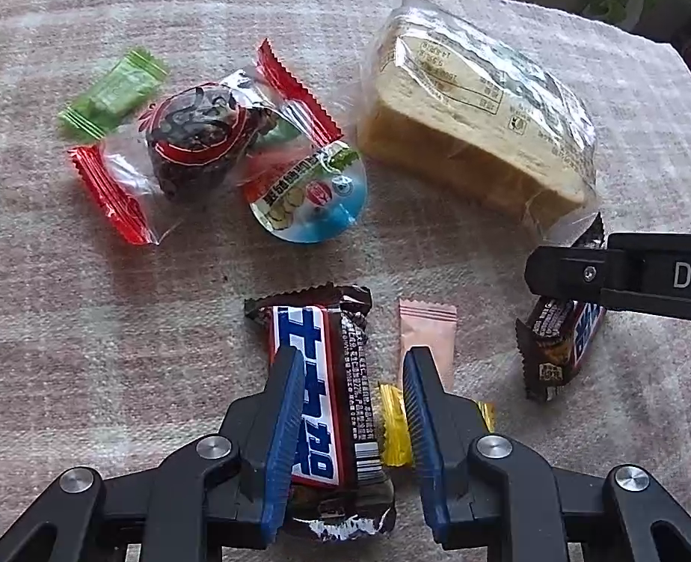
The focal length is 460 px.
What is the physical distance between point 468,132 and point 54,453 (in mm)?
182

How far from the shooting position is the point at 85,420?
0.123 m

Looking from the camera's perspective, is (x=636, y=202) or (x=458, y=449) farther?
(x=636, y=202)

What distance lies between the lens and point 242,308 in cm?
15.0

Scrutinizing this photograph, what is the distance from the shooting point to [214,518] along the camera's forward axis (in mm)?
68

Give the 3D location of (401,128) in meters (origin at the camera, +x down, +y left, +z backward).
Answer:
(-0.057, -0.021, -0.166)

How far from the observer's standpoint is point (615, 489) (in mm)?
64

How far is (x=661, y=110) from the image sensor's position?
11.12 inches

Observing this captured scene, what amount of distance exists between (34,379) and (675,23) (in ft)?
3.548

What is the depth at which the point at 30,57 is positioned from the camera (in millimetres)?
157

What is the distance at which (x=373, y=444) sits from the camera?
12.4 cm

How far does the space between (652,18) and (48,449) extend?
1.002 meters

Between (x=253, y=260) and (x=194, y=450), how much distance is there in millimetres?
87

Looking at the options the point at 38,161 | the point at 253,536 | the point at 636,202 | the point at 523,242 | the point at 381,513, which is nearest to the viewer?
the point at 253,536

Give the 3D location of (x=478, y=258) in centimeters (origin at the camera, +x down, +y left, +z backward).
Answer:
(-0.9, -5.4, -18.2)

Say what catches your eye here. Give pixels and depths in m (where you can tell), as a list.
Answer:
- red-ended sweet (191,142): 0.131 m
- green candy (113,93): 0.158 m
- yellow candy (391,423): 0.135 m
- jelly cup (311,198): 0.149 m
- pink sachet (427,337)
- bagged bread loaf (475,120): 0.161 m

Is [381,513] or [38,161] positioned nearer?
[381,513]

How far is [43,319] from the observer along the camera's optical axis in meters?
0.129
